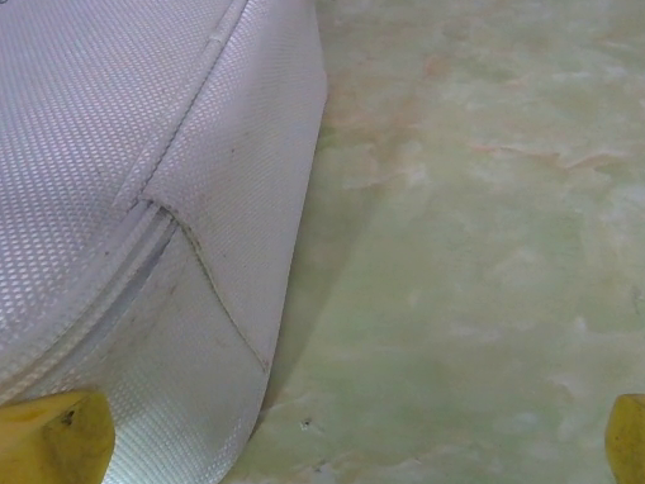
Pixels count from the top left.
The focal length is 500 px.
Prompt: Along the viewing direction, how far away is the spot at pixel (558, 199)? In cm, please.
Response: 20.9 cm

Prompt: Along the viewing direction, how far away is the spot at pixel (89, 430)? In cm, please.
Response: 9.1 cm

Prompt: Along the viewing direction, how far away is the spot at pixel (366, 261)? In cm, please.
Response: 20.2 cm

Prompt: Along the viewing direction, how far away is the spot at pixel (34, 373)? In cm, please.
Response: 9.0 cm

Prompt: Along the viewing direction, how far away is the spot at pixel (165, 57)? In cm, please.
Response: 13.8 cm

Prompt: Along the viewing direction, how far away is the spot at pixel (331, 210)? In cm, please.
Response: 22.2 cm

